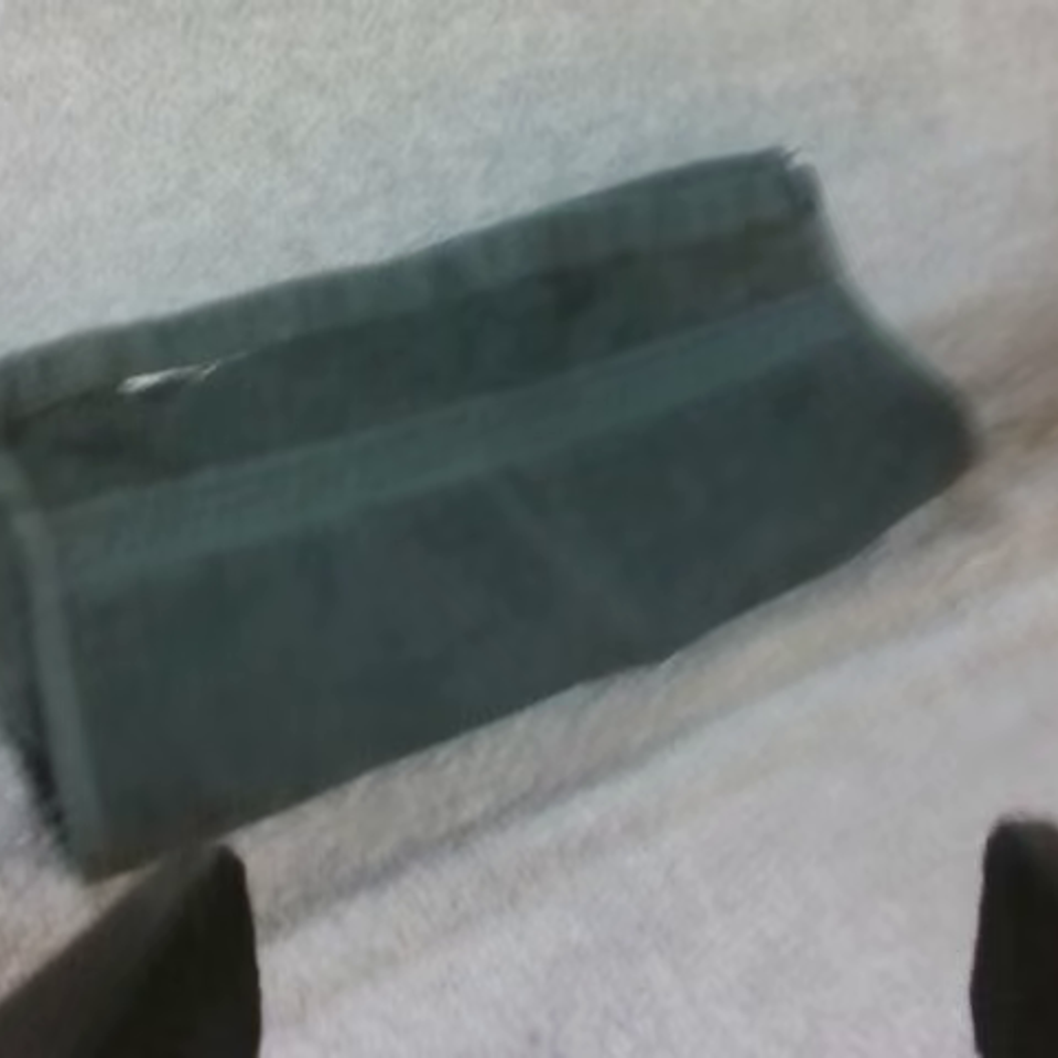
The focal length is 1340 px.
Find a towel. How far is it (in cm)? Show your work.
Location: (448, 508)
Opposite edges: (350, 269), (524, 703)
Size in the image = sqrt((524 - 350)^2 + (703 - 269)^2) = 468 px
True size ≈ 13.5 cm
Depth = focal length * true size / size in the image = 1340 * 13.5 / 468 = 38.7 cm
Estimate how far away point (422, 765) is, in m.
0.366
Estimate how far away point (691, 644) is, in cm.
40.8
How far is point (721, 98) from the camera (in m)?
0.461
